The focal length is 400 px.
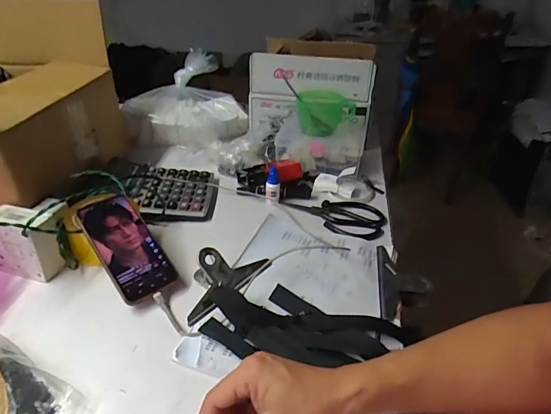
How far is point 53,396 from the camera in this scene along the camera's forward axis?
16.39 inches

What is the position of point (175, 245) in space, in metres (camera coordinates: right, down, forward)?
(-0.167, 0.065, 0.674)

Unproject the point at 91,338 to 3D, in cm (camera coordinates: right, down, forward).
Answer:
(-21.4, 15.3, 47.0)

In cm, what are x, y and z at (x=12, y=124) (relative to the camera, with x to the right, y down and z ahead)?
(-37.6, -11.8, 57.7)

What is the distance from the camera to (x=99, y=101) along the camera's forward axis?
0.800m

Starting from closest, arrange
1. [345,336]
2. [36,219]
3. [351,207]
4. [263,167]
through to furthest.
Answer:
1. [345,336]
2. [36,219]
3. [351,207]
4. [263,167]

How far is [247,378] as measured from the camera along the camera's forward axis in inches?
13.59

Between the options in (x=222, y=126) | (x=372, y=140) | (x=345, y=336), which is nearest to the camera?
(x=345, y=336)

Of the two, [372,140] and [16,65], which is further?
[372,140]

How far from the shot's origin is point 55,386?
1.384ft

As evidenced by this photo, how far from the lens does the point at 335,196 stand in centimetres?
76.4

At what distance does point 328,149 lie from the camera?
79.5 cm

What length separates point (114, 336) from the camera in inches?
18.80

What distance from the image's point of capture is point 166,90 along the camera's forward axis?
992 mm

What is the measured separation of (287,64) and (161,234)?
18.08 inches

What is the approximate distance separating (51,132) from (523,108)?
93.55 inches

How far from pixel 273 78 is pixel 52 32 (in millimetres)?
437

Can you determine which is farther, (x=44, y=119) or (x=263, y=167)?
(x=263, y=167)

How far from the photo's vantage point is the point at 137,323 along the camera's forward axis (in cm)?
49.4

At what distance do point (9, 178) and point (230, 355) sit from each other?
0.384m

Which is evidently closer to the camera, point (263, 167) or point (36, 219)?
point (36, 219)

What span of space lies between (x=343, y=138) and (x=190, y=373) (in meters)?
0.552

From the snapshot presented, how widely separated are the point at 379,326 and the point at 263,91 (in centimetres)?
60.9
